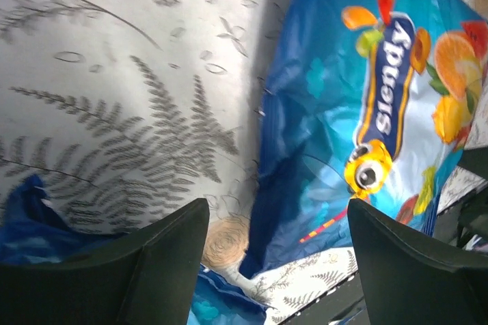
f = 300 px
> How far to go forward till I'm level with the blue candy bag at column 372, row 97? Tell me briefly.
Looks like 5.5 centimeters.
> how far sideways is the blue candy bag at column 372, row 97 from the tool tip
Tell me briefly.
Should be 5.2 centimeters right.
